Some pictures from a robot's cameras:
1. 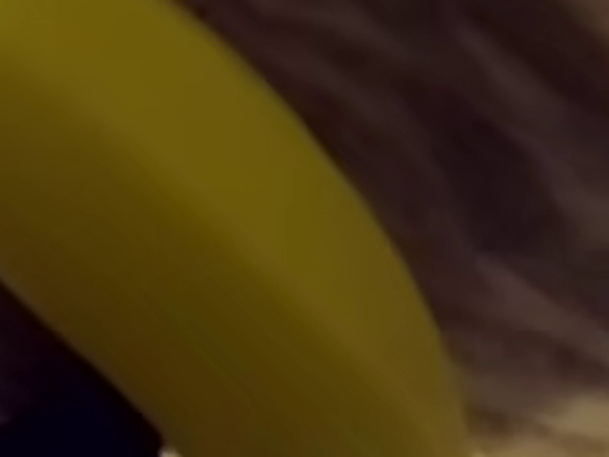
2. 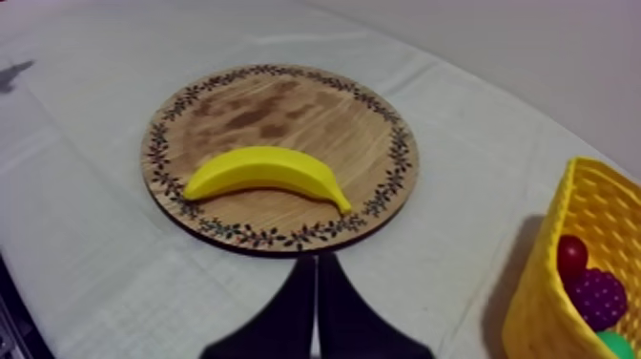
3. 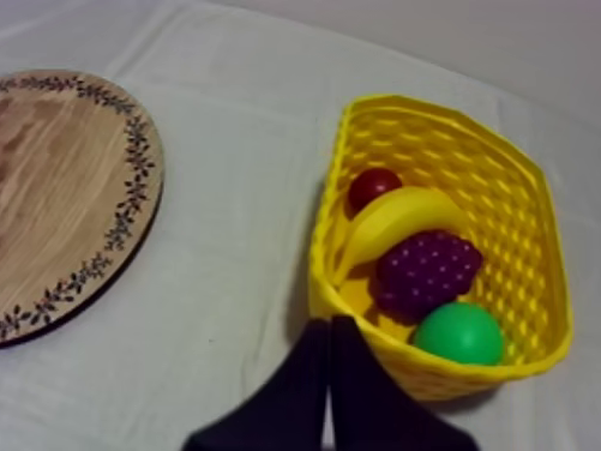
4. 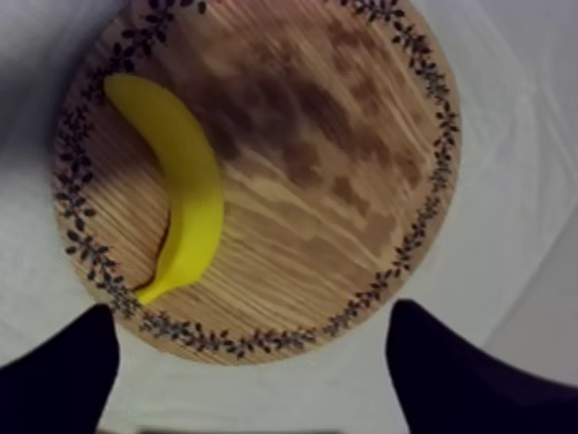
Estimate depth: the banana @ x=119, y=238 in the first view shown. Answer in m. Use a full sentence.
By my estimate, the banana @ x=119, y=238 in the first view shown is 0.083 meters from the camera.
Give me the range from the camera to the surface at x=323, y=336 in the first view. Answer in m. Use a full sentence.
Along the camera's viewing axis, the surface at x=323, y=336 in the first view is 0.090 meters out.
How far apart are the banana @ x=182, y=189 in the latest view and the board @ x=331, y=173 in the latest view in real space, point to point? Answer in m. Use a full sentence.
distance from the banana @ x=182, y=189 in the latest view to the board @ x=331, y=173 in the latest view is roughly 0.116 meters
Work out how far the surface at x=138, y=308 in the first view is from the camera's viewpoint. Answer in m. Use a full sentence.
The estimated depth of the surface at x=138, y=308 in the first view from the camera is 0.087 meters.
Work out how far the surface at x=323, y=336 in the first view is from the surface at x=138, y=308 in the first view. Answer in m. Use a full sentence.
The distance of the surface at x=323, y=336 in the first view from the surface at x=138, y=308 in the first view is about 0.017 meters.
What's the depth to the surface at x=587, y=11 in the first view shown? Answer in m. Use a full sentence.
The image puts the surface at x=587, y=11 in the first view shown at a depth of 0.111 meters.
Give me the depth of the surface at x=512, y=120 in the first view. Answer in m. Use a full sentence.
The image puts the surface at x=512, y=120 in the first view at a depth of 0.117 meters.
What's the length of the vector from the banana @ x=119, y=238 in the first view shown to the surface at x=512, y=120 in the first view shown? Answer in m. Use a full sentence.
The banana @ x=119, y=238 in the first view shown and the surface at x=512, y=120 in the first view shown are 0.055 meters apart.
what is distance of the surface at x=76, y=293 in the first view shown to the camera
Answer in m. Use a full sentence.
Seen from the camera, the surface at x=76, y=293 in the first view shown lies at a depth of 0.087 meters.
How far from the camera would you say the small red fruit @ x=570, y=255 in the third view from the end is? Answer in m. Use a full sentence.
Looking through the camera, the small red fruit @ x=570, y=255 in the third view from the end is about 0.296 meters away.
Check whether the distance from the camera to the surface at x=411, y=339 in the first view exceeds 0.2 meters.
no
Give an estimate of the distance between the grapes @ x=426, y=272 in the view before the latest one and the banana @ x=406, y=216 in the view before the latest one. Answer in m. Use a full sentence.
A straight line from the grapes @ x=426, y=272 in the view before the latest one to the banana @ x=406, y=216 in the view before the latest one would be 0.046 meters long.
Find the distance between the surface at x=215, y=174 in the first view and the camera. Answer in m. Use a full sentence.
The surface at x=215, y=174 in the first view has a depth from the camera of 0.083 meters.
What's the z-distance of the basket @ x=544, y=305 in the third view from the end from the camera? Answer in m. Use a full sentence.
The basket @ x=544, y=305 in the third view from the end is at a depth of 0.205 meters.
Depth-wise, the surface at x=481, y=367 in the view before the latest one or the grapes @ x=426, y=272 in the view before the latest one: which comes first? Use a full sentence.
When the surface at x=481, y=367 in the view before the latest one and the grapes @ x=426, y=272 in the view before the latest one are compared by distance to the camera, the closer is the surface at x=481, y=367 in the view before the latest one.
